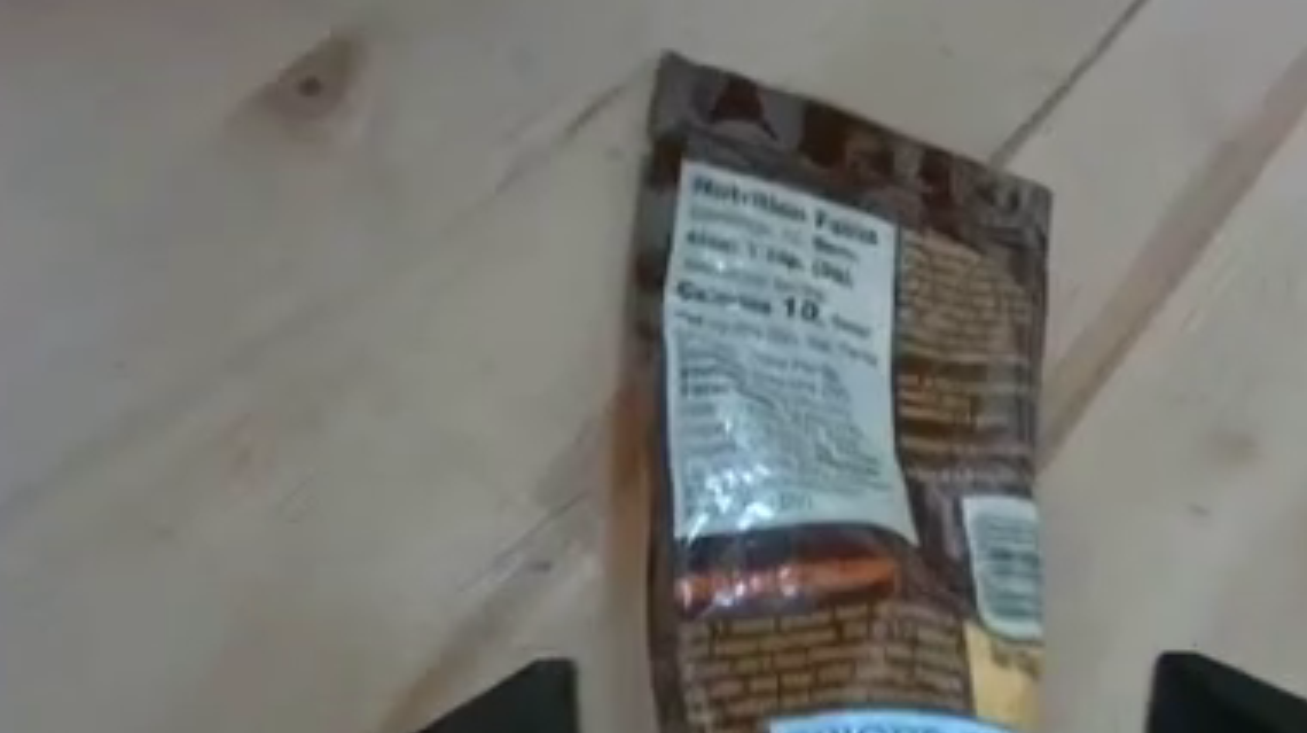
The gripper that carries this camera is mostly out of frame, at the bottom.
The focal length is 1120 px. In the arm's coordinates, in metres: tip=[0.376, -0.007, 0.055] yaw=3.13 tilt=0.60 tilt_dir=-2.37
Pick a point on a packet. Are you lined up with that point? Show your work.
Packet: at (837, 242)
Spot straight below the gripper: (681, 664)
Error right in the picture ≈ 0.034 m
Error up in the picture ≈ 0.068 m
Picture right, in the arm's axes = (cos(yaw), sin(yaw)) = (cos(3.13), sin(3.13)) = (-1.000, 0.012)
Picture up, in the arm's axes = (-sin(yaw), cos(yaw)) = (-0.012, -1.000)
Move = error right × picture right + error up × picture up = 0.034 × (-1.000, 0.012) + 0.068 × (-0.012, -1.000) = (-0.035, -0.068) m
Target = tip + move = (0.376, -0.007) + (-0.035, -0.068) = (0.341, -0.075) m
Length of the move = √((-0.035)² + (-0.068)²) = 0.076 m
Lined up (within 0.02 m)? 0.076 ≥ 0.02, so no
